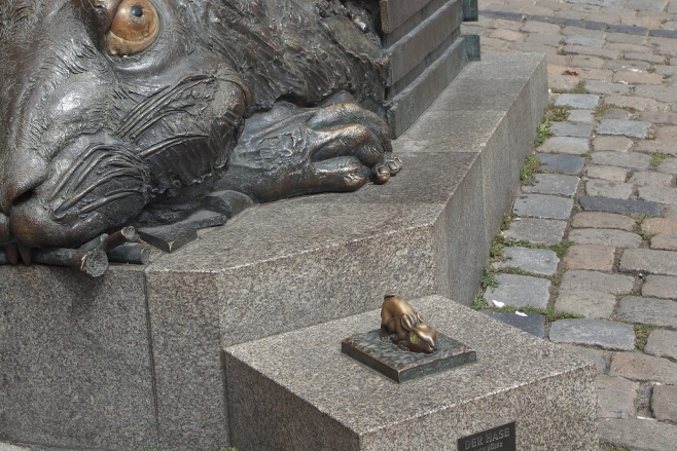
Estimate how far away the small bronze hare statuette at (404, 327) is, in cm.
330.3
